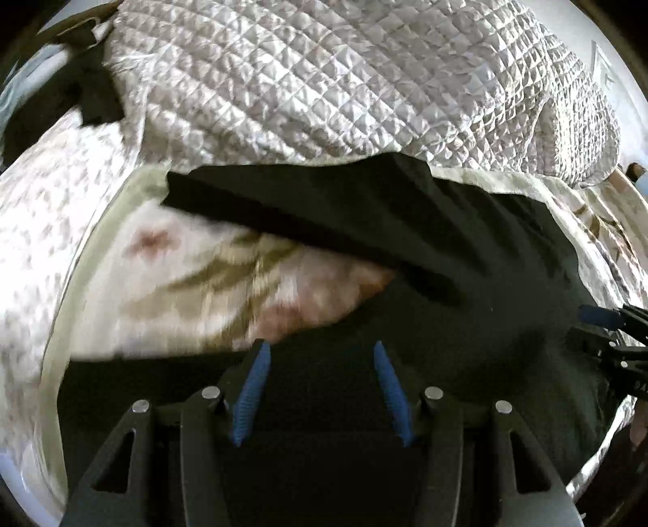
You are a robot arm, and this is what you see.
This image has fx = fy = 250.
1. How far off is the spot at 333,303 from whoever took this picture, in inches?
The camera is 7.7 inches from the spot at 333,303.
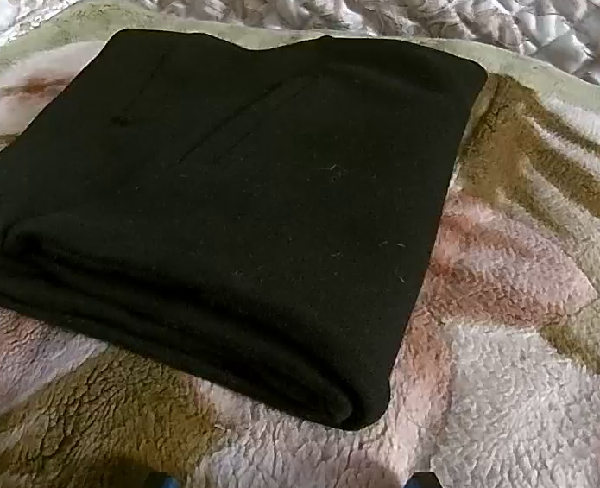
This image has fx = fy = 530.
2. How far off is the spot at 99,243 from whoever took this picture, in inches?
The camera is 5.5 inches from the spot at 99,243.
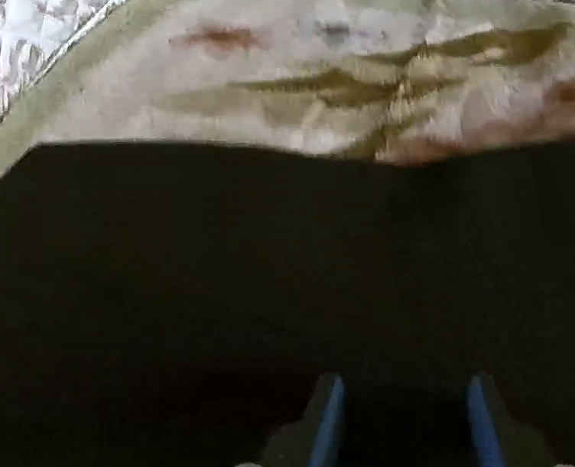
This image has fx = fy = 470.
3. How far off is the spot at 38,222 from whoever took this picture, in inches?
The camera is 7.2 inches from the spot at 38,222.
